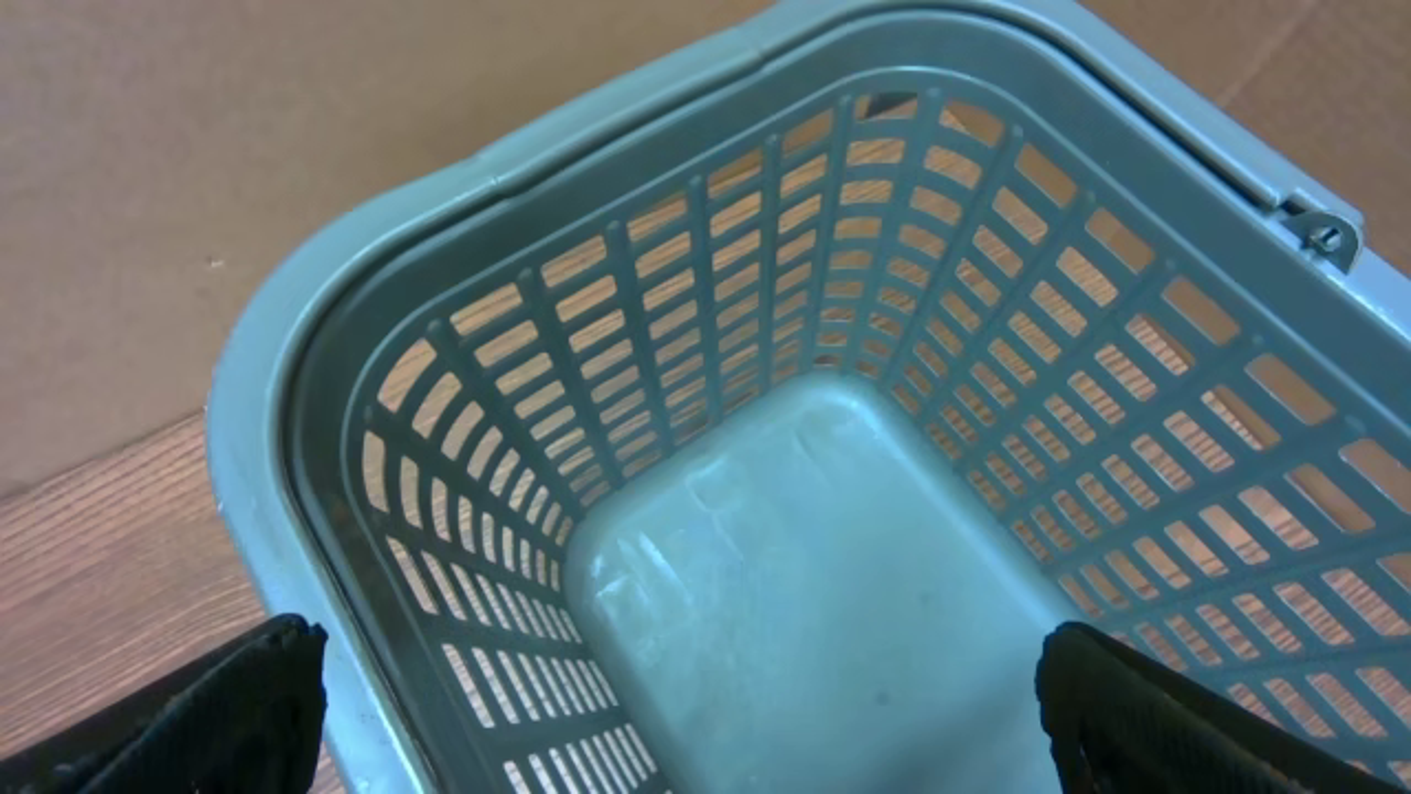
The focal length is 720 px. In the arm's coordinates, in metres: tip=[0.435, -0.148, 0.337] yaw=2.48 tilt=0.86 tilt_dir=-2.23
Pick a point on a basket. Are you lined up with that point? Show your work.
Basket: at (865, 362)
Going straight down, the gripper lands at: (703, 705)
Offset right in the picture ≈ 0.100 m
Offset up in the picture ≈ 0.196 m
Picture right, in the arm's axes = (cos(yaw), sin(yaw)) = (cos(2.48), sin(2.48)) = (-0.789, 0.614)
Picture up, in the arm's axes = (-sin(yaw), cos(yaw)) = (-0.614, -0.789)
Move = offset right · picture right + offset up · picture up = 0.100 · (-0.789, 0.614) + 0.196 · (-0.614, -0.789) = (-0.199, -0.093) m
Goal = tip + move = (0.435, -0.148) + (-0.199, -0.093) = (0.236, -0.241) m
Length of the move = √((-0.199)² + (-0.093)²) = 0.220 m
Lined up (within 0.02 m)? 0.220 ≥ 0.02, so no
